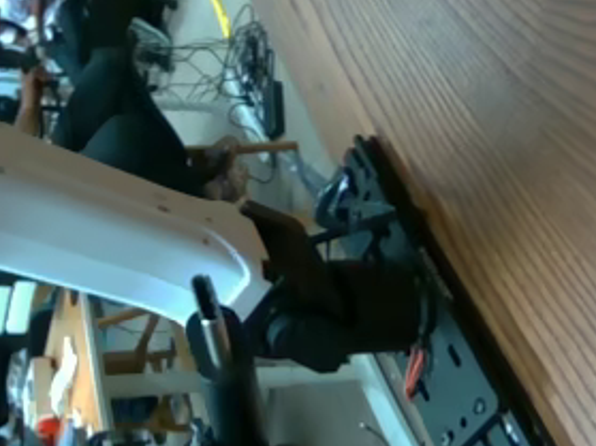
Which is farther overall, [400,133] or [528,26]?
[400,133]

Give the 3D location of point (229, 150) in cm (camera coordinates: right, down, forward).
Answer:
(-25.2, -26.4, 251.8)

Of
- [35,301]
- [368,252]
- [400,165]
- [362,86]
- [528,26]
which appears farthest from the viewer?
[35,301]

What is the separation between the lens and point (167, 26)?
150.91 inches

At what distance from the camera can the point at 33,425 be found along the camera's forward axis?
196.3 centimetres

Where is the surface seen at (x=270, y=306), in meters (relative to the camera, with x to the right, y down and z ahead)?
(-0.016, 0.047, 0.393)

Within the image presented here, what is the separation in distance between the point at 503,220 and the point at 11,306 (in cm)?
164.1

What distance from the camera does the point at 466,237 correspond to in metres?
0.473

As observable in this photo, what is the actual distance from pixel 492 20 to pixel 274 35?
35.1 cm

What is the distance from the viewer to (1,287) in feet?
5.870

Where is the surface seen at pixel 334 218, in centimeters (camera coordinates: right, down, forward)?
(2.8, -0.3, 55.7)

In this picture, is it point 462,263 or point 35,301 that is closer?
point 462,263

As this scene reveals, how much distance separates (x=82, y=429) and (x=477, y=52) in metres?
1.409

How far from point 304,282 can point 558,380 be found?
0.154m

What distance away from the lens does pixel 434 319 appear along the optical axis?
17.81 inches

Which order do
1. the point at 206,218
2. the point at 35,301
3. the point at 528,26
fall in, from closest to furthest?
1. the point at 206,218
2. the point at 528,26
3. the point at 35,301

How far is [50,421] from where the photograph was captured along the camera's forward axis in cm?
182.7

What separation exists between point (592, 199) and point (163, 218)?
232mm

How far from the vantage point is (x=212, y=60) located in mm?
3416

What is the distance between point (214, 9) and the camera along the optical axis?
3438 mm

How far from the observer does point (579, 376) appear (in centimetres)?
38.6

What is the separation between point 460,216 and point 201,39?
3248 mm

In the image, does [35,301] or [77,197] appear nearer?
[77,197]
